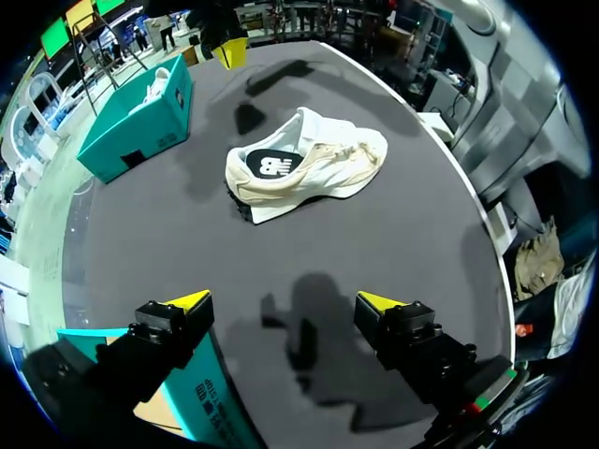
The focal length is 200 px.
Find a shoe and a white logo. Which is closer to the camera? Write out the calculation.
Shoe: pixel (316, 156), depth ≈ 23.9 cm
White logo: pixel (273, 166), depth ≈ 26.6 cm
Comparison: 23.9 < 26.6
Answer: shoe
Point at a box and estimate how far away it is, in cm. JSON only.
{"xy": [140, 139], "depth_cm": 32.5}
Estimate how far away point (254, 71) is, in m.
0.527
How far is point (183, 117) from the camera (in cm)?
39.2
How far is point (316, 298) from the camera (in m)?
0.271
